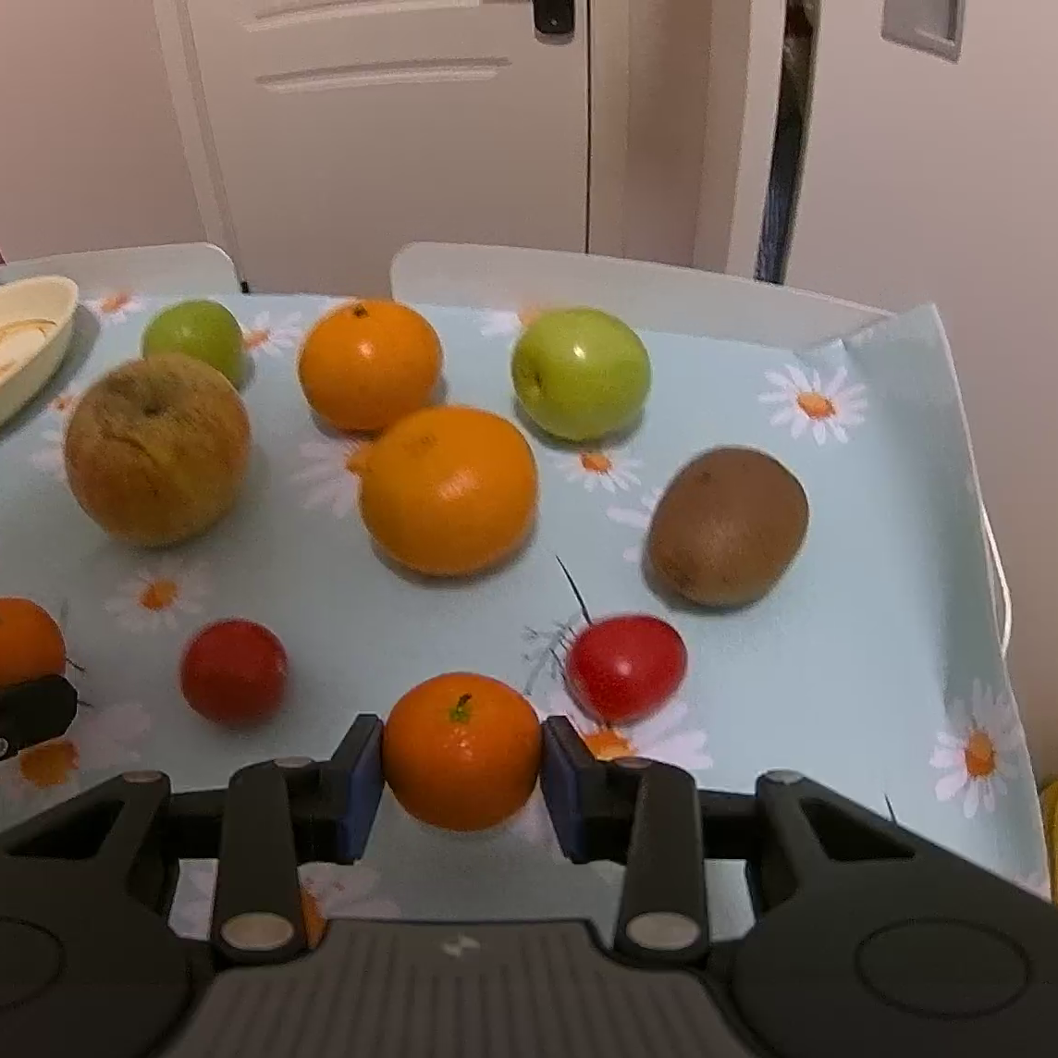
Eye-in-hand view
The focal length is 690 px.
Input: If this photo were flipped top-to-bottom, which side of the large red-yellow apple at (159, 432) would the brown kiwi be on: right or left?
Output: Right
Input: To grab the large red-yellow apple at (159, 432) from the side while staying clear of the brown kiwi, approach from its right or left side, camera's view?
Output: Left
